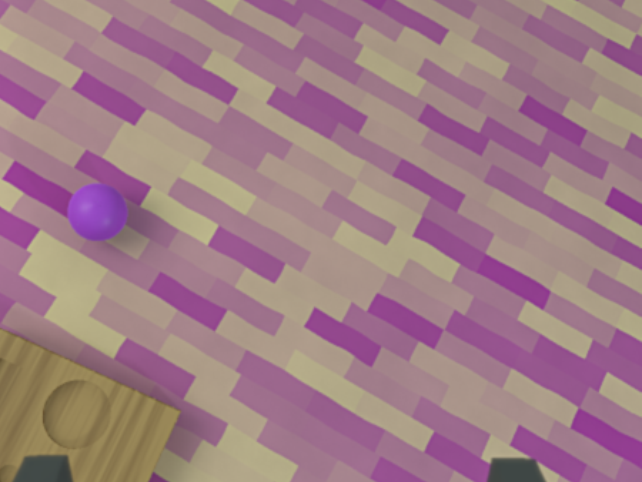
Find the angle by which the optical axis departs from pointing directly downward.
16°.
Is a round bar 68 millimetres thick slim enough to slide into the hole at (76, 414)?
No.
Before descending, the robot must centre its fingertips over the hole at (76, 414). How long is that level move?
89 millimetres.
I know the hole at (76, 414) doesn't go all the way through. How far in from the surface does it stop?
4 millimetres.
